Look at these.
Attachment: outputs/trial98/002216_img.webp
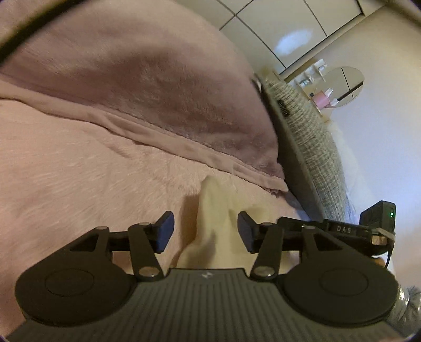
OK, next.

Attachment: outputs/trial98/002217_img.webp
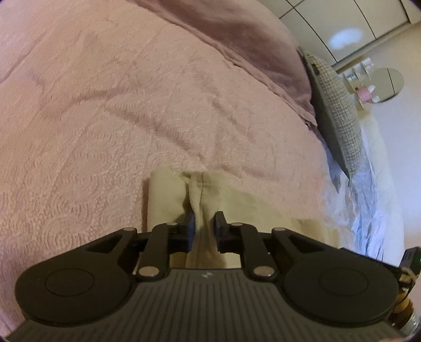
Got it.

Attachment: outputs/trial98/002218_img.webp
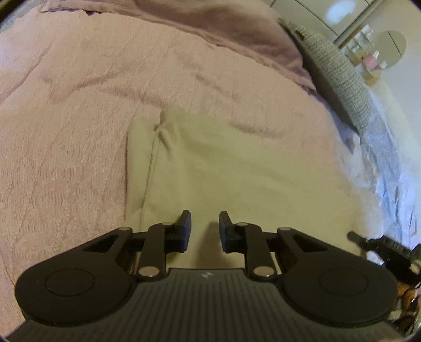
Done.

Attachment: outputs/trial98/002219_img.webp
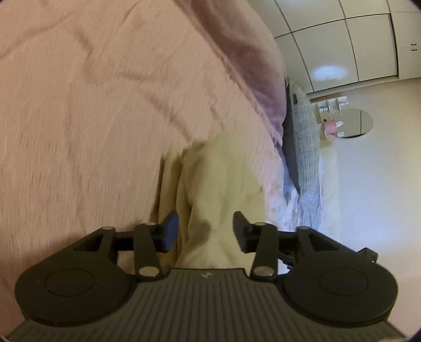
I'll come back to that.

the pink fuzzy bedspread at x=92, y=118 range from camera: 154 mm
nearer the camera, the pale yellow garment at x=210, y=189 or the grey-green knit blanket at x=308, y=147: the pale yellow garment
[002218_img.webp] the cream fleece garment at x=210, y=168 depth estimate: 214 mm
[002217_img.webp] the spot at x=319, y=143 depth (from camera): 516 mm
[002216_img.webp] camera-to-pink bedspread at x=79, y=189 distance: 137 mm
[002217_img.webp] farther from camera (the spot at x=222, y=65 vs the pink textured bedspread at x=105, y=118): the spot at x=222, y=65
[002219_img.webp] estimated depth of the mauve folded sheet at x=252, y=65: 459 mm
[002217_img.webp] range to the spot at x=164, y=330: 37 mm
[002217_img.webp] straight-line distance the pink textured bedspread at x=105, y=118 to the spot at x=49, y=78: 86 mm
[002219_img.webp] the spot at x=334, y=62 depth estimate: 1546 mm
